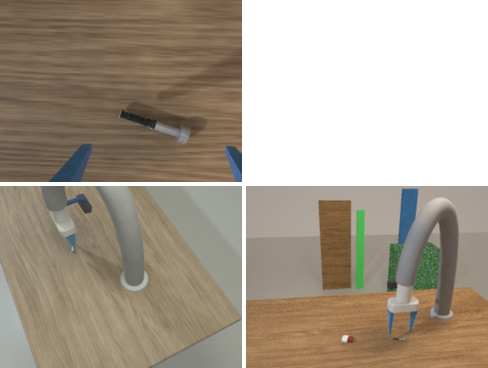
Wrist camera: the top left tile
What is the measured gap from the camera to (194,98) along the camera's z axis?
176 millimetres

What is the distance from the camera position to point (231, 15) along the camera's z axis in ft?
0.52

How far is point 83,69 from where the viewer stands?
0.18 m

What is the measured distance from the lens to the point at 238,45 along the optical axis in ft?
0.54

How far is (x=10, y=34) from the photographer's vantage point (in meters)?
0.18

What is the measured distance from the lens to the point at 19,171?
20.5cm
